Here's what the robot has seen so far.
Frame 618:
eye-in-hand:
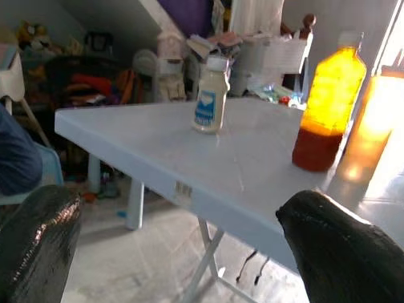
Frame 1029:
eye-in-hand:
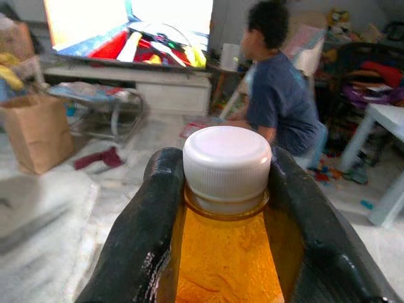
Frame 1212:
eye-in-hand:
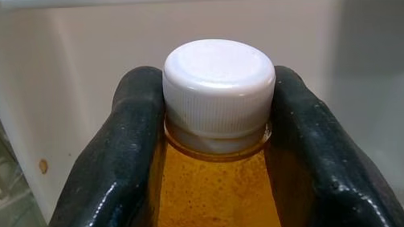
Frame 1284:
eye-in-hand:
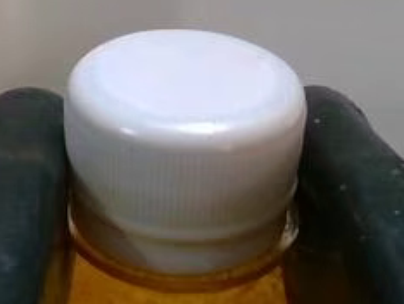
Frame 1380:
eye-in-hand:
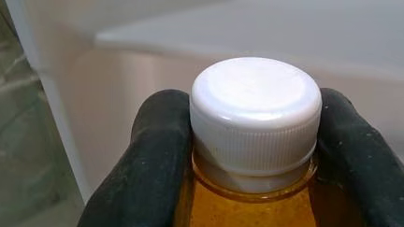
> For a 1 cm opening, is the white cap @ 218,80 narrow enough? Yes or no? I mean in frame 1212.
No
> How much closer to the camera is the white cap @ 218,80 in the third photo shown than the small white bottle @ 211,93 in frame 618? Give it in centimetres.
54.0 cm
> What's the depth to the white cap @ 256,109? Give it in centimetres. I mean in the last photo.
Around 7.2 cm
